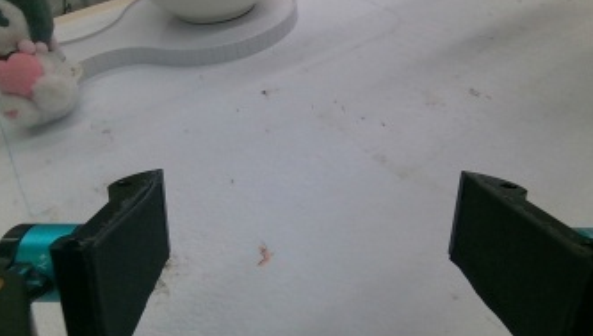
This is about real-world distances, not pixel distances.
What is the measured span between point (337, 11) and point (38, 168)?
1.012 ft

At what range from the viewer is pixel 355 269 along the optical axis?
181 millimetres

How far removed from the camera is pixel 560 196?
0.210 meters

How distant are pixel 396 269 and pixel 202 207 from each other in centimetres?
10.6

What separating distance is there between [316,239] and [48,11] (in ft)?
0.761

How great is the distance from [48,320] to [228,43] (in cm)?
23.9

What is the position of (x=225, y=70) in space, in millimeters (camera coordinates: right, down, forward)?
(-59, -81, 319)

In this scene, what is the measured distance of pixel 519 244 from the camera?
7.8 cm

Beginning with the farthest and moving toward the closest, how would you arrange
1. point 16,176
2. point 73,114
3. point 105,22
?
point 105,22
point 73,114
point 16,176

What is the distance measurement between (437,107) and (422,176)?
71 mm

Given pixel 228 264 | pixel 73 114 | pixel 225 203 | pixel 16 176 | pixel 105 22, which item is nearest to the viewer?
pixel 228 264

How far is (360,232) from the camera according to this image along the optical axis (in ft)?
0.645

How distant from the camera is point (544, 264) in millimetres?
72

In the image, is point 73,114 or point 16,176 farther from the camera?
point 73,114

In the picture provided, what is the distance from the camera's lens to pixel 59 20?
39.3cm

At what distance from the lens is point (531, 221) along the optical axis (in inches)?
2.96

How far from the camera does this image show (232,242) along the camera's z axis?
7.61 inches

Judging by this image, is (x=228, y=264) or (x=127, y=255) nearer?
(x=127, y=255)

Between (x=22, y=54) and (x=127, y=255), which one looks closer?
(x=127, y=255)

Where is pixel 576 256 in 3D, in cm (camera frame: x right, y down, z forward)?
(4.5, 1.5, 6.5)

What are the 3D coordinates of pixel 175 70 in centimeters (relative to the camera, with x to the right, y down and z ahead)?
(-10.3, -8.3, 32.2)

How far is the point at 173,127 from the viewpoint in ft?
0.873

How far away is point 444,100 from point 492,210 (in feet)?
0.681
